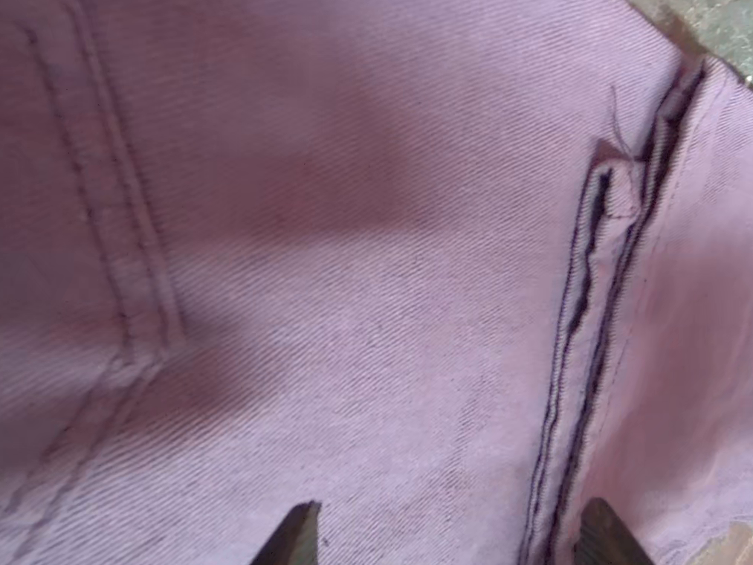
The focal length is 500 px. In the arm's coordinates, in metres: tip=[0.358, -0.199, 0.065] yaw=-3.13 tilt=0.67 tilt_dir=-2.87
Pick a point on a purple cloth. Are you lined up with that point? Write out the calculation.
Purple cloth: at (189, 90)
Spot straight below the gripper: (332, 406)
Offset right in the picture ≈ -0.022 m
Offset up in the picture ≈ 0.074 m
Picture right, in the arm's axes = (cos(yaw), sin(yaw)) = (cos(-3.13), sin(-3.13)) = (-1.000, -0.012)
Picture up, in the arm's axes = (-sin(yaw), cos(yaw)) = (0.012, -1.000)
Move = offset right × picture right + offset up × picture up = -0.022 × (-1.000, -0.012) + 0.074 × (0.012, -1.000) = (0.023, -0.074) m
Goal = tip + move = (0.358, -0.199) + (0.023, -0.074) = (0.381, -0.273) m
Length of the move = √(0.023² + (-0.074)²) = 0.077 m
Lined up (within 0.02 m)? 0.077 ≥ 0.02, so no
